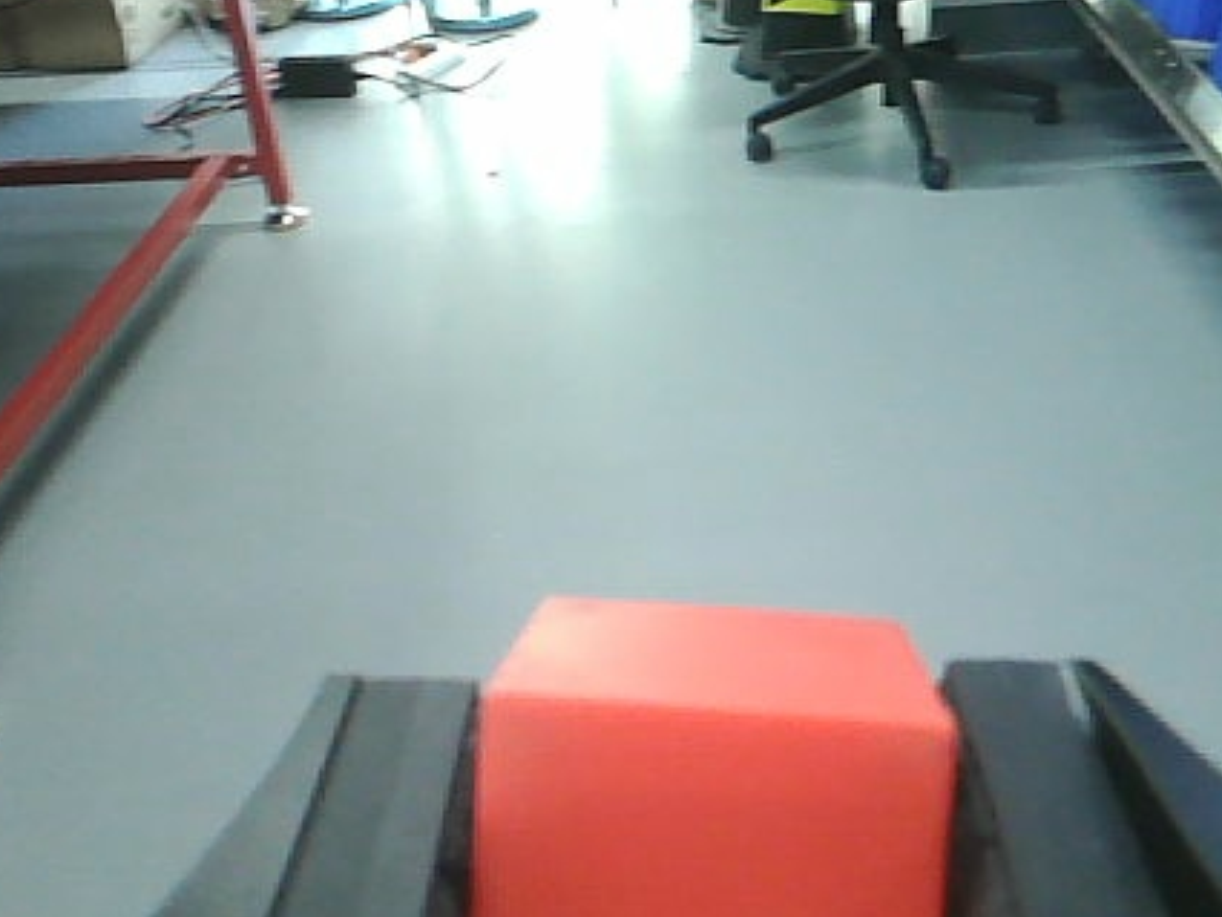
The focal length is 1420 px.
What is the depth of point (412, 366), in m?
2.202
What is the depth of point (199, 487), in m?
1.961
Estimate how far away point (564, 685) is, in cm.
9.6
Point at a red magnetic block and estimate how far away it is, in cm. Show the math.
Position in the image: (714, 789)
Edges: (476, 853), (945, 871)
Apparent size = √((945 - 476)² + (871 - 853)²) = 469 px
True size ≈ 3.1 cm
Distance from the camera = focal length · true size / apparent size = 1420 · 3.1 / 469 = 9.4 cm
